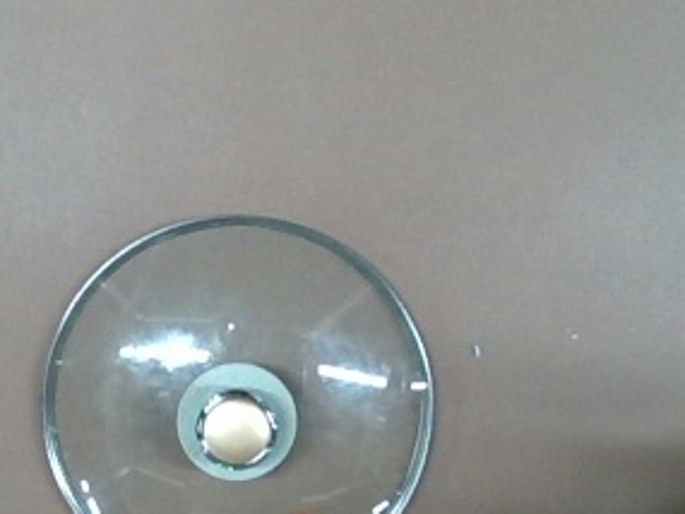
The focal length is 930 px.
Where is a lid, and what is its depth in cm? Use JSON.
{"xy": [241, 392], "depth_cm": 52.7}
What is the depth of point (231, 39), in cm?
55.0
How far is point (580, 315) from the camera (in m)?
0.567
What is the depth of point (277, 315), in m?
0.571
